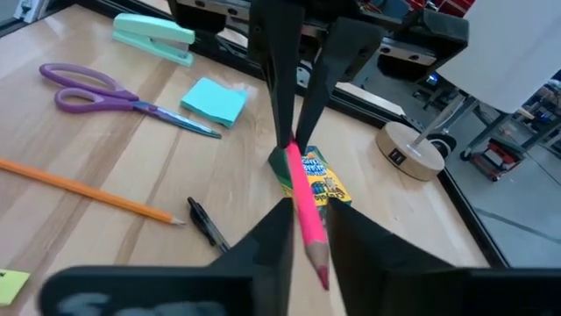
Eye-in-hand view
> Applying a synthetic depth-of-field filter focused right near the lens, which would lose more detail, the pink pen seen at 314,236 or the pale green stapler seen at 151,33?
the pale green stapler
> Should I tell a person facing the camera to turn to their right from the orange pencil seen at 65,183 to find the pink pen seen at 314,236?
no
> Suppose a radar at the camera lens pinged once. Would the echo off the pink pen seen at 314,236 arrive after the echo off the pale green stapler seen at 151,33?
no
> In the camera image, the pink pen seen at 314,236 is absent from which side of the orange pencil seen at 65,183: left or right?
left
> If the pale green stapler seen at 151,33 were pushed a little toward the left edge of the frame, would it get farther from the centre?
yes
